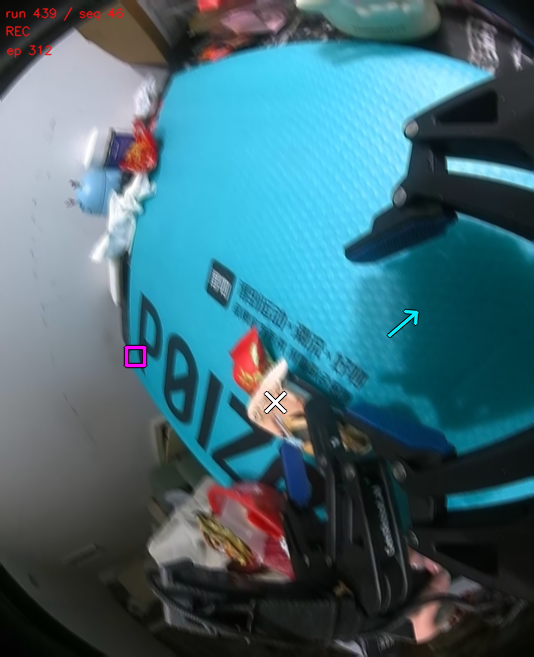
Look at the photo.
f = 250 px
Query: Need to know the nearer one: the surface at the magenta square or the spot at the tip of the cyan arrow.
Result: The nearer one is the spot at the tip of the cyan arrow.
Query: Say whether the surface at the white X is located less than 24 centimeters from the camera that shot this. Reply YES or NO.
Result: YES
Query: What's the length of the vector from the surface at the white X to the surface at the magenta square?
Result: Looks like 41.1 centimeters.
